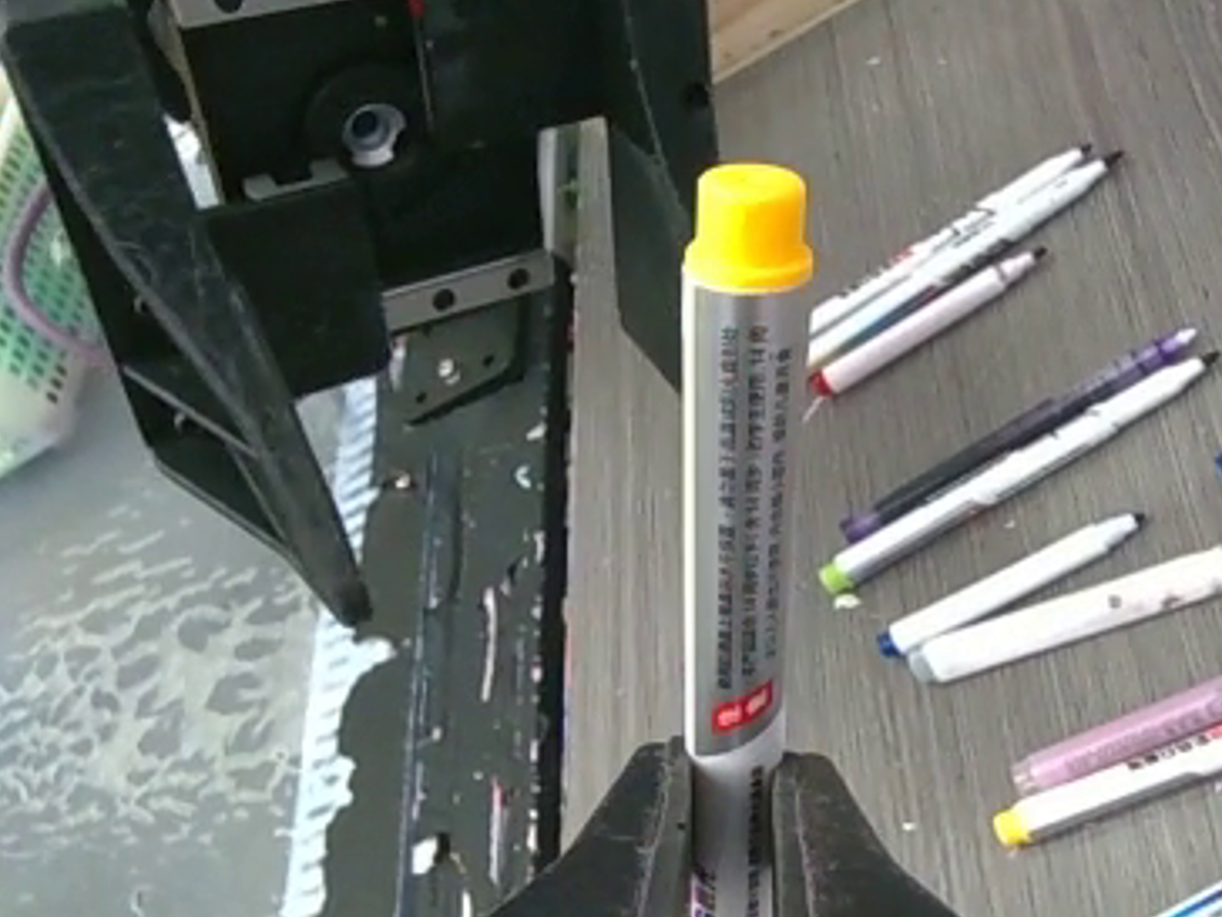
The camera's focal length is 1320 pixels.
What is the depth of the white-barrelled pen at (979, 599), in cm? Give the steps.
True span ≈ 8.2 cm
Edges: (880, 648), (1139, 521)
Span in pixels = √((1139 - 880)² + (648 - 521)²) = 288 px
Depth = focal length · true span / span in pixels = 1320 · 8.2 / 288 = 37.6 cm
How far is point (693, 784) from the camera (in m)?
0.137
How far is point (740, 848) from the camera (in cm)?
14.5
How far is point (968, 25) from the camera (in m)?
0.497
